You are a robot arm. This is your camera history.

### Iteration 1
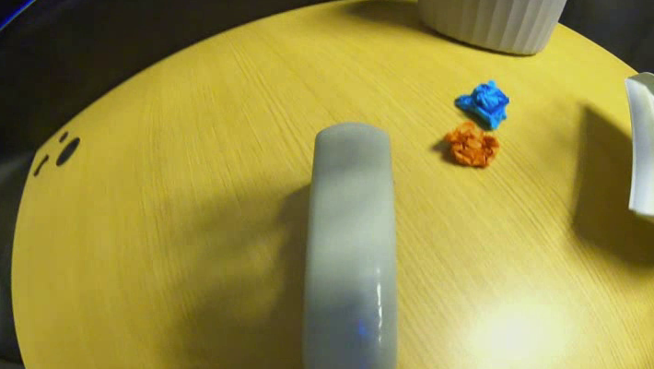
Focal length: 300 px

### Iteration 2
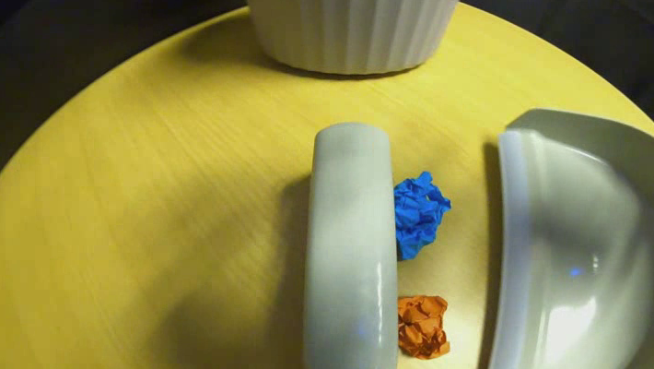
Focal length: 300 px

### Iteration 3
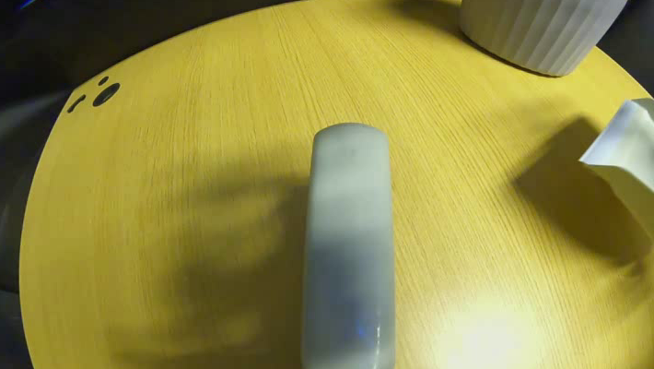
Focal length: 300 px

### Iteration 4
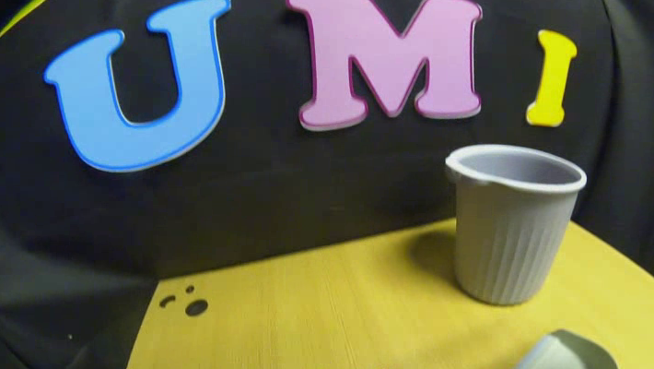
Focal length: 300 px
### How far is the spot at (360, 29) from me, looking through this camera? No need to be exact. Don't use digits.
thirty-seven centimetres

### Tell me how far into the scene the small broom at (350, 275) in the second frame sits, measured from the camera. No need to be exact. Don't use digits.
ten centimetres

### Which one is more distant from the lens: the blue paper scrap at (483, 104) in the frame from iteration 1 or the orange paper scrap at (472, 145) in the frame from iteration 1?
the blue paper scrap

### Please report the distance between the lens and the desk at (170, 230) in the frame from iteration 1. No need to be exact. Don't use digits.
nineteen centimetres

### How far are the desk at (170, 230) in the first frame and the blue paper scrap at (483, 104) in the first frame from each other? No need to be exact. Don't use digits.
twenty-six centimetres

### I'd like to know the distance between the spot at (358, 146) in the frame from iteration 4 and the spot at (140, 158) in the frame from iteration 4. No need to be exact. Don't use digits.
thirty-two centimetres

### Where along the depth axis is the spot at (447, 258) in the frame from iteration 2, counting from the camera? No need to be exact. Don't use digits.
sixteen centimetres

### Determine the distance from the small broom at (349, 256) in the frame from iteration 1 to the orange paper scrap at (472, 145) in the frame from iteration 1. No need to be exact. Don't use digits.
thirteen centimetres

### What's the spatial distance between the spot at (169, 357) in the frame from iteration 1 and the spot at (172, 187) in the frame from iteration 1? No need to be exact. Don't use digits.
fifteen centimetres

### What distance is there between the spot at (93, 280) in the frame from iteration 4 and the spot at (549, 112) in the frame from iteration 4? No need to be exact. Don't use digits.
one hundred centimetres

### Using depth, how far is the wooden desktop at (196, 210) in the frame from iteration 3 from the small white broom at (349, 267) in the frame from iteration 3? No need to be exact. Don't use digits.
fifteen centimetres

